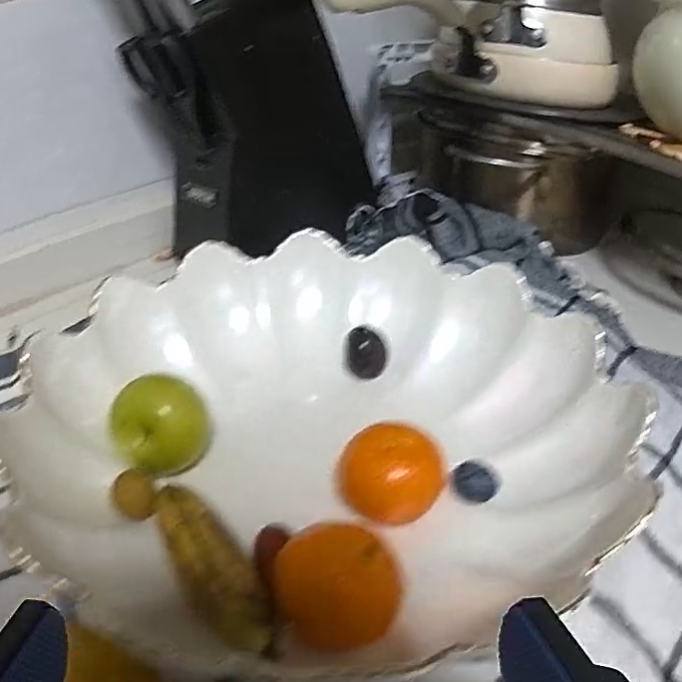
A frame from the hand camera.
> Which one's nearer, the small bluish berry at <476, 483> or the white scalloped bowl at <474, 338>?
the small bluish berry
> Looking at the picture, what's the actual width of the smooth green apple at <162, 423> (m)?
0.047 meters
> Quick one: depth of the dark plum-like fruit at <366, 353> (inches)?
13.4 inches
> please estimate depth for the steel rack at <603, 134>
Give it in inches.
15.3 inches
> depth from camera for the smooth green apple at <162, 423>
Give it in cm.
27.6 centimeters
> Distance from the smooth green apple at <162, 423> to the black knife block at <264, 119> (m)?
0.252 meters
